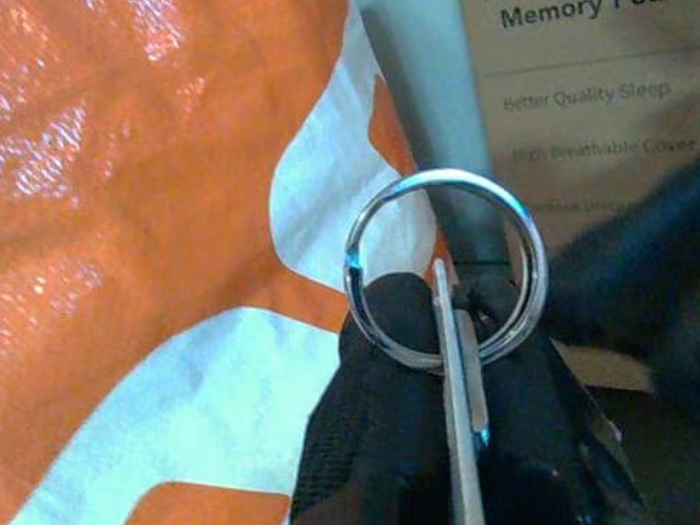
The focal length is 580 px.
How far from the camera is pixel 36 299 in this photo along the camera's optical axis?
18.2 cm

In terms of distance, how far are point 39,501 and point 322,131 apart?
170 millimetres

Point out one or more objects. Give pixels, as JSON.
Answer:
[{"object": "silver key ring", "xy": [446, 269]}]

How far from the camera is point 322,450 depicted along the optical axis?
64 millimetres

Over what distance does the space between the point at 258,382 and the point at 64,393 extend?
0.071m

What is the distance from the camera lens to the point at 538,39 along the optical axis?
29.5cm

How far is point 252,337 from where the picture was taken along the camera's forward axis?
233 mm

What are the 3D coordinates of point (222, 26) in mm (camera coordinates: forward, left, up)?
(214, 46, 86)

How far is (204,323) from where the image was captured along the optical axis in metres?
0.217

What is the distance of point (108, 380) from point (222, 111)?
10.1 centimetres

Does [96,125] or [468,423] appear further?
[96,125]

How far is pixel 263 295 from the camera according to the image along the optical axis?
0.236m

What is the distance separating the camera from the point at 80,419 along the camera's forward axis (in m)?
0.195

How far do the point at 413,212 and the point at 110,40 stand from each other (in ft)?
0.573

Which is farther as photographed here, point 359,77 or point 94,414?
point 359,77

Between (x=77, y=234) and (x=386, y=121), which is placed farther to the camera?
(x=386, y=121)

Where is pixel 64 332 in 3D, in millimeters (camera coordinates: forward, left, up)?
(188, 89, -22)

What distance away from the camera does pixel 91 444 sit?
0.650 ft
